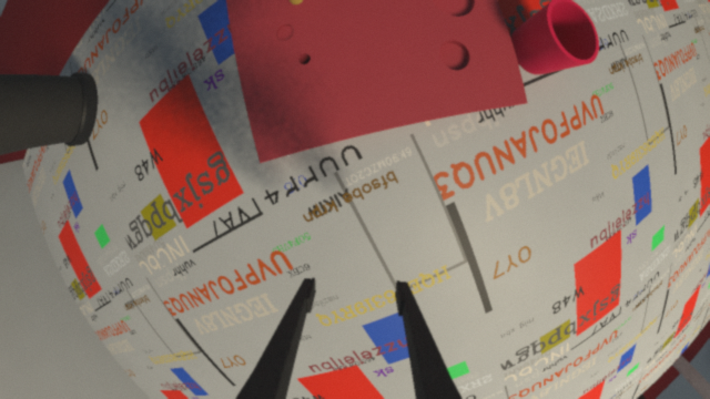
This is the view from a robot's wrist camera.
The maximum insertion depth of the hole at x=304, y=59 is 14 millimetres.
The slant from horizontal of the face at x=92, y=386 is 90 deg.
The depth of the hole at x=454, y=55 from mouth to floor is 6 millimetres.
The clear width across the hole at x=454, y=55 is 22 millimetres.
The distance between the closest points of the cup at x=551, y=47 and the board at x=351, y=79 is 6 millimetres.
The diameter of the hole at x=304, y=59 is 8 millimetres.
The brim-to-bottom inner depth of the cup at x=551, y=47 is 52 millimetres.
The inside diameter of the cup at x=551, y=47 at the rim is 41 millimetres.
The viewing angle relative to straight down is 14 deg.
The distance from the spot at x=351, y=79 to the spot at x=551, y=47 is 133 millimetres.
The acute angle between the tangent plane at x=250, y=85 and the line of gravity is 90 deg.
